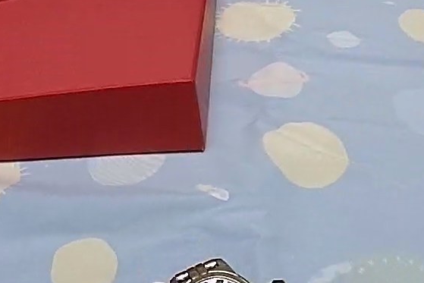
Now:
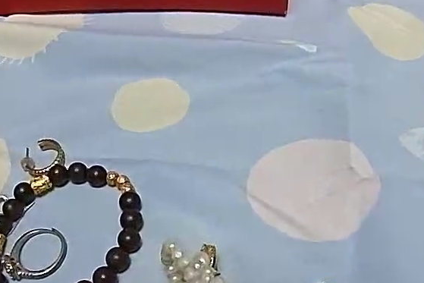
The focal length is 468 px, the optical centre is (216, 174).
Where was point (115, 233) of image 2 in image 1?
out of view
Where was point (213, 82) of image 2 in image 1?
[137, 240]
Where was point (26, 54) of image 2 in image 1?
out of view
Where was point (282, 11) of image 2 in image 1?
[200, 146]
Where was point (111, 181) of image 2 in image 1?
out of view
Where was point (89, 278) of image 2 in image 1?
out of view
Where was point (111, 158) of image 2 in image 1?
out of view
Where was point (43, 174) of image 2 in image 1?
out of view
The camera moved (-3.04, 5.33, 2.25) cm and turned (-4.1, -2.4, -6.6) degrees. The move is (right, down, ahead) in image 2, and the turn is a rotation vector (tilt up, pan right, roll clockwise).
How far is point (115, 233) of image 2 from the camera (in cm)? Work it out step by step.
In image 1: out of view, so can't triangulate
Estimated depth: about 16.3 cm
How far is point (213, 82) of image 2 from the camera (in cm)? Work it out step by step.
In image 1: (137, 240)
Lens distortion: small
Corrected for the turn = (137, 240) rotated by (4.1, 2.4, 6.6) degrees = (152, 198)
Parallax in y = 198 - 82 = 116 px
Pixels from centre = 198 - 174 = 24 px
Depth = (focal length * move down - pixels from centre * move ahead) / parallax = (468 * 5.33 - 24 * 2.25) / 116 = (2494.44 - 54) / 116 = 2440.44 / 116 = 21.0 cm
